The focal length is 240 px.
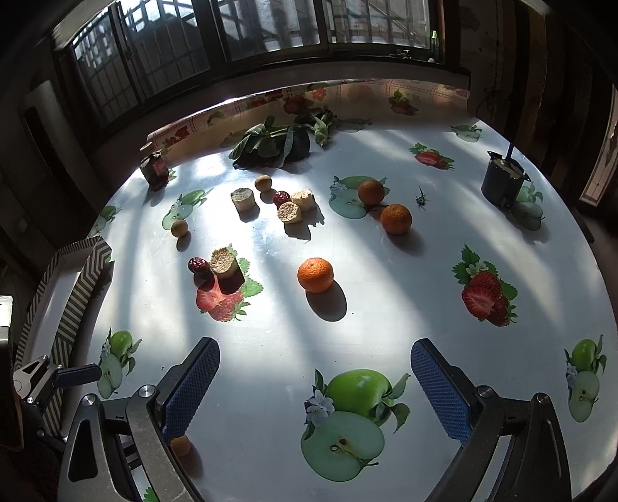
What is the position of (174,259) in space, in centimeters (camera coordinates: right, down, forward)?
(-17.4, -1.9, 26.9)

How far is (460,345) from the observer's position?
16.6 centimetres

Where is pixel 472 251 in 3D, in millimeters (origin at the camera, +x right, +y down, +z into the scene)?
(174, -24, 215)

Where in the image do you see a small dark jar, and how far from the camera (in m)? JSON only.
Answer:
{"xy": [155, 170], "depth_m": 0.399}

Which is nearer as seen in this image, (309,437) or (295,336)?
(309,437)

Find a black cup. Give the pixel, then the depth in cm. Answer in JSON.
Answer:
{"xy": [502, 182], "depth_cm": 21.9}

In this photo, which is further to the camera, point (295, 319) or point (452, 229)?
point (452, 229)

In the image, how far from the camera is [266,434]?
0.150 m

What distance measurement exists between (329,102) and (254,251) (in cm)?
46.5

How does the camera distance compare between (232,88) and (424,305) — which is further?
(232,88)

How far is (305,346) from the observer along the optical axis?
18.9 centimetres

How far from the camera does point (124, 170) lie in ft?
4.332

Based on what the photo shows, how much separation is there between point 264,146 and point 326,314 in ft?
0.961

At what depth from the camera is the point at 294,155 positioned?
348 millimetres

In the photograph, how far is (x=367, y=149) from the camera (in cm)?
35.4

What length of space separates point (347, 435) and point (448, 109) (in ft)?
2.338

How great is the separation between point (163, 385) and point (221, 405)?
119mm

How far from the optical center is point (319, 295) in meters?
0.214

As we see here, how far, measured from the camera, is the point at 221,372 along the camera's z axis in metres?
0.183
